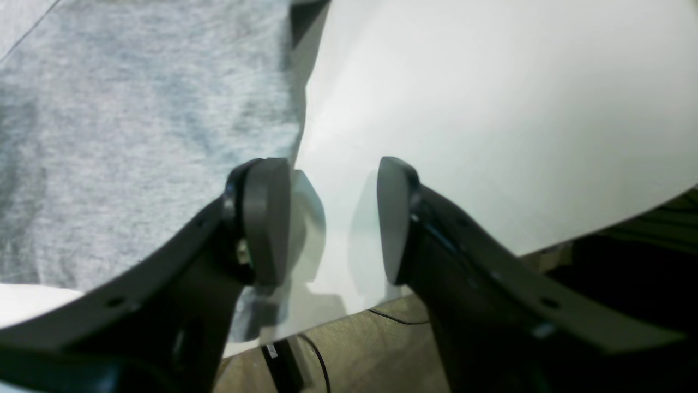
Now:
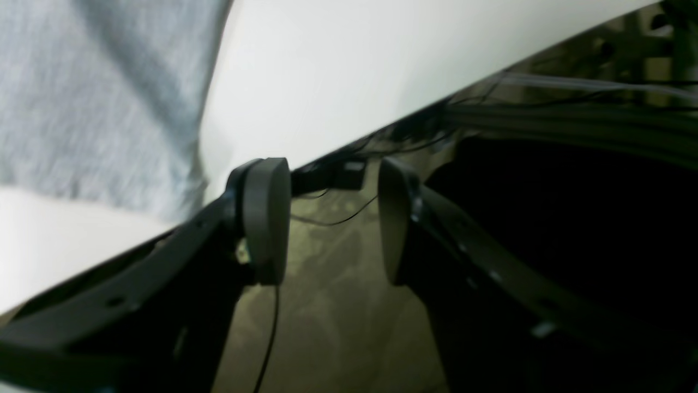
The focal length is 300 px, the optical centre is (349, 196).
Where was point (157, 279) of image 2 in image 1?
on the gripper
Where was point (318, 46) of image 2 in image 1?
[406, 123]
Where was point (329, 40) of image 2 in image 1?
[423, 115]
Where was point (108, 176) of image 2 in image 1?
hidden
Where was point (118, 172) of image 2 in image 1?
hidden
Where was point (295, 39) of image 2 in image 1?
[374, 115]
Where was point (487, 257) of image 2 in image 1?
on the gripper
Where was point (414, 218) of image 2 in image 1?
on the gripper
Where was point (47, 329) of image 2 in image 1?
on the gripper
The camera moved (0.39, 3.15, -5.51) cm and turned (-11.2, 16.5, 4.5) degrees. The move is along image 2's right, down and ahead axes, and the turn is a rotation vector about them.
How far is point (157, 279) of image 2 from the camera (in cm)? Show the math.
Same point in image 1: it moves with the camera, so can't triangulate
Estimated depth ≈ 6.0 cm
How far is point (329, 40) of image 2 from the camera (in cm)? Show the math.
Same point in image 1: (423, 115)
Lens distortion: small
With the camera's turn undone = (423, 115) rotated by (11.2, -16.5, -4.5) degrees = (328, 48)
Disparity in y = 48 - 40 = 8 px, too small to triangulate
Estimated depth ≈ 15.1 cm
